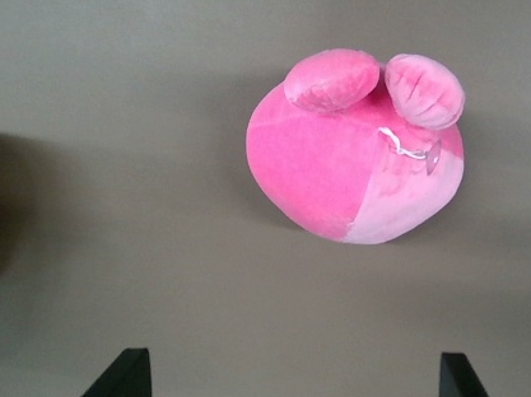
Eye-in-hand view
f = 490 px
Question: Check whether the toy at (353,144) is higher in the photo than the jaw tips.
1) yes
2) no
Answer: 1)

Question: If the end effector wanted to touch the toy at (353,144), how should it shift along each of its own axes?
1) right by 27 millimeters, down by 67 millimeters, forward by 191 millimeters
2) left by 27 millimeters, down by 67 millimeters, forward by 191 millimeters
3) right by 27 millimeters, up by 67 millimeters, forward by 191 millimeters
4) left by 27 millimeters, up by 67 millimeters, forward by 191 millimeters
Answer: 3)

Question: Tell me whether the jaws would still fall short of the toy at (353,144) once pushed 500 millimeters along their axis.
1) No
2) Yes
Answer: 1)

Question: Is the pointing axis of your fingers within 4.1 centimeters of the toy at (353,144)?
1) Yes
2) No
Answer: 2)

